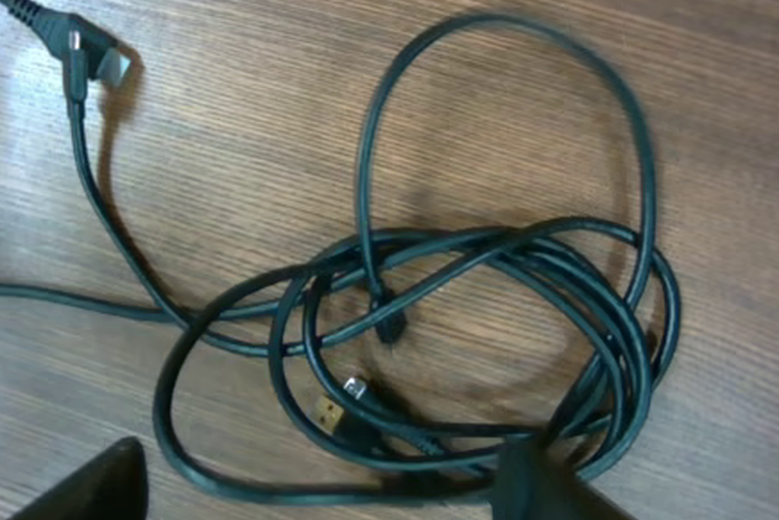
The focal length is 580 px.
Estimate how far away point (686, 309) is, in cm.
23.8
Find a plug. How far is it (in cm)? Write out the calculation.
Position in the image: (61, 29)
Edges: (12, 2), (126, 73)
Size in the image = sqrt((126 - 12)**2 + (73 - 2)**2) = 134 px
Actual size ~ 6.0 cm
Depth = focal length * actual size / size in the image = 580 * 6.0 / 134 = 26.0 cm
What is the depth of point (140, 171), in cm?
25.8
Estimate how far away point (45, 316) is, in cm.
26.4
